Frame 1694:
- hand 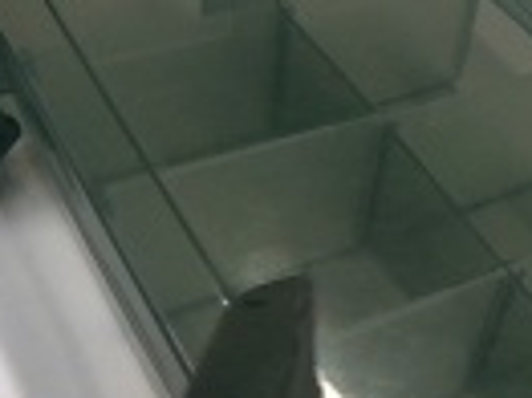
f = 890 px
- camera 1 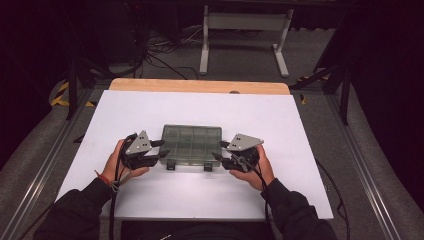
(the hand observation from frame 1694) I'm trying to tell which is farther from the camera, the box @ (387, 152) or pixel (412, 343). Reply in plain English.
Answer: Between pixel (412, 343) and the box @ (387, 152), the one that lies farther from the camera is the box @ (387, 152).
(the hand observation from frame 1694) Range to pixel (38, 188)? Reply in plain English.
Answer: Pixel (38, 188) is at a depth of 238mm.
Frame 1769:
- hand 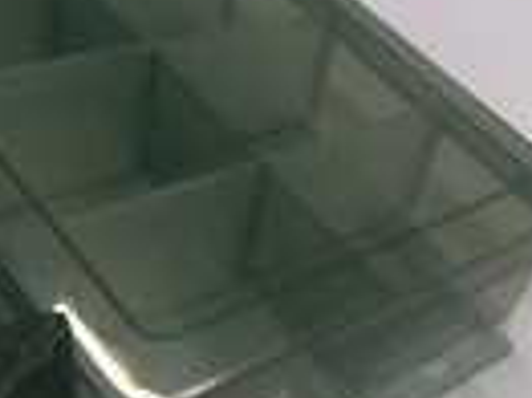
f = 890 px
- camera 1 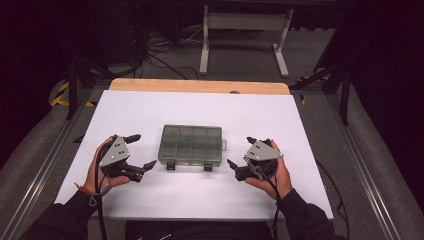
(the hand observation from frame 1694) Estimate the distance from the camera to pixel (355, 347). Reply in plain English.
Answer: Measured from the camera, pixel (355, 347) is 157mm away.
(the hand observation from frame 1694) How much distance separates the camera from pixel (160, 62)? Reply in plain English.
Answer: The depth at pixel (160, 62) is 220mm.
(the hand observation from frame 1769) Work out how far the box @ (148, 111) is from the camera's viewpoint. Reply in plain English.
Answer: The depth at the box @ (148, 111) is 246mm.
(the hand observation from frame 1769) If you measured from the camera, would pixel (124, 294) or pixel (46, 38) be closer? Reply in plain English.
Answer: Between pixel (124, 294) and pixel (46, 38), the lens is nearest to pixel (124, 294).
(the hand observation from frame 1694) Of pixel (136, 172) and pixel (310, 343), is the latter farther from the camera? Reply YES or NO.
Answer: NO
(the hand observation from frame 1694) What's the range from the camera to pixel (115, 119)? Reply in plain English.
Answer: The camera is separated from pixel (115, 119) by 189mm.
